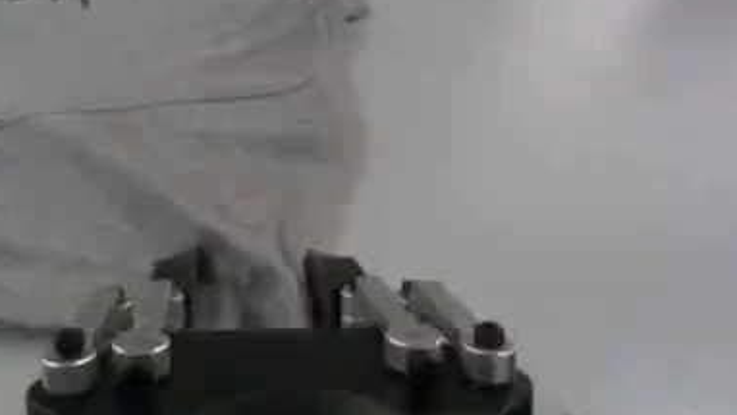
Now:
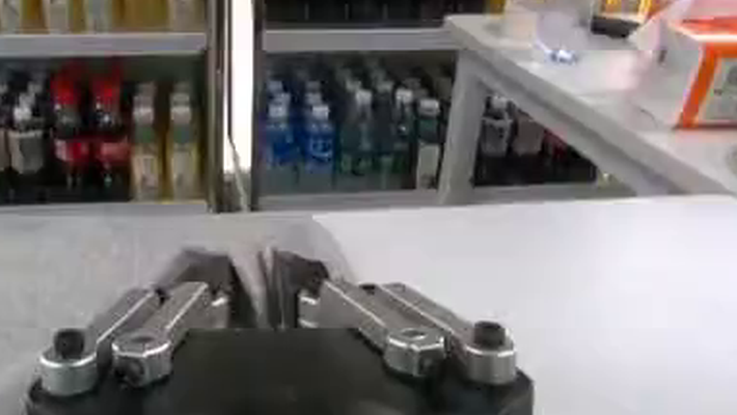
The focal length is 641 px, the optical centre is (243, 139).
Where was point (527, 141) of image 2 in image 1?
out of view
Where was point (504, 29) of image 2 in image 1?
out of view
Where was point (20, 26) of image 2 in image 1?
out of view
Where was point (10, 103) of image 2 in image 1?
out of view
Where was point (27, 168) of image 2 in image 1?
out of view
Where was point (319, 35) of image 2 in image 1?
out of view
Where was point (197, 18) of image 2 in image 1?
out of view
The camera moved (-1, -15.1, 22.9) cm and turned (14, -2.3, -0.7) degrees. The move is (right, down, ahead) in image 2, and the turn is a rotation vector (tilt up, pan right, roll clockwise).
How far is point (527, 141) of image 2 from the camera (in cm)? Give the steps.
Match in image 1: out of view, so can't triangulate
Depth by eye ≈ 125.8 cm
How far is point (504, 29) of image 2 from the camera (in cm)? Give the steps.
Match in image 1: out of view, so can't triangulate
Depth by eye ≈ 90.6 cm
